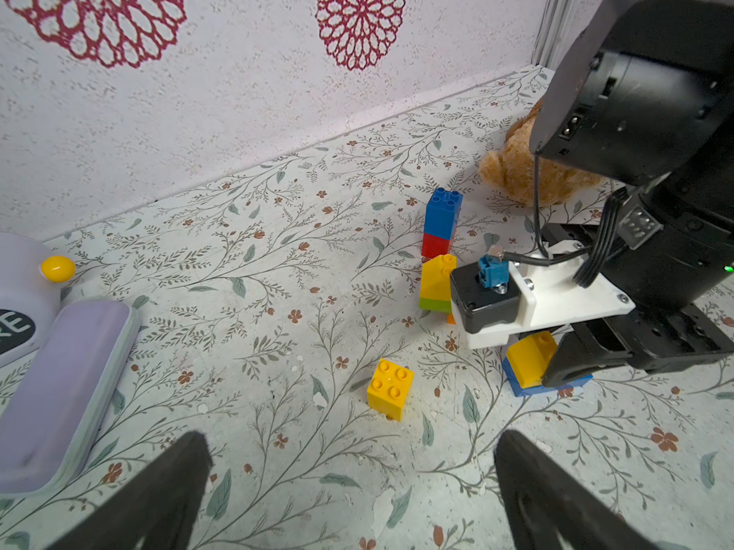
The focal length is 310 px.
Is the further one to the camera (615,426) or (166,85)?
(166,85)

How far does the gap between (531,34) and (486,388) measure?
76.4cm

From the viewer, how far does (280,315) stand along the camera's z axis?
0.353 m

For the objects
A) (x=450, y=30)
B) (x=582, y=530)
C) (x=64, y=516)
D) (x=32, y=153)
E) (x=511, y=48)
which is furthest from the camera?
(x=511, y=48)

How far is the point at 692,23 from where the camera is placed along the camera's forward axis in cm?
11.5

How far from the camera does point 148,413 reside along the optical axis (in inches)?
11.71

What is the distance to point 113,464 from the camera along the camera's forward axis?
273mm

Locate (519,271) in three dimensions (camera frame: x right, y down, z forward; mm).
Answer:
(91, -2, 188)

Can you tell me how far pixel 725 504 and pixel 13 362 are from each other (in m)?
0.672

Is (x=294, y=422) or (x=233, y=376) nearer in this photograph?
(x=294, y=422)

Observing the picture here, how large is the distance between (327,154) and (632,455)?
527 mm

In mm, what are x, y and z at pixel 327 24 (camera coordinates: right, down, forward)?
(-64, -377, 489)

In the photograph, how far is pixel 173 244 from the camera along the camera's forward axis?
0.435m

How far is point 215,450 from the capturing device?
0.901 ft

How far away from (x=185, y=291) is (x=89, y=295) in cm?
13.1

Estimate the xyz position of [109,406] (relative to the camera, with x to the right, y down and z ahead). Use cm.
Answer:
(-25.9, 12.4, 30.5)

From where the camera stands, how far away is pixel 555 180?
0.362m

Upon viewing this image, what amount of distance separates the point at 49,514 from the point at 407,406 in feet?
1.026

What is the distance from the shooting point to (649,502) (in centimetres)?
23.4

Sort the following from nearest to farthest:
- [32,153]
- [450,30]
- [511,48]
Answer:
[32,153], [450,30], [511,48]

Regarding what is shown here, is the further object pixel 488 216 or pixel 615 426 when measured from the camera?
pixel 488 216

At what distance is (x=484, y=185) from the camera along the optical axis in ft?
1.512

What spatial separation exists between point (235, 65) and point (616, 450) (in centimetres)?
62.6
